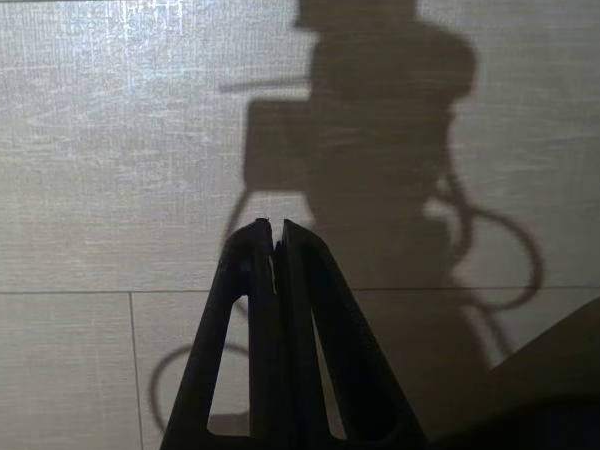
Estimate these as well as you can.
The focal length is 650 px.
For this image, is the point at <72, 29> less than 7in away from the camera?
No
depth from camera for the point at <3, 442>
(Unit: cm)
49cm
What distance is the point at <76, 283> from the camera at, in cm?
45cm
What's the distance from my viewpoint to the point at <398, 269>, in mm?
469mm
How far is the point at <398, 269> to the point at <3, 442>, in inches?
13in
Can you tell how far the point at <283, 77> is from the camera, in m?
0.42m
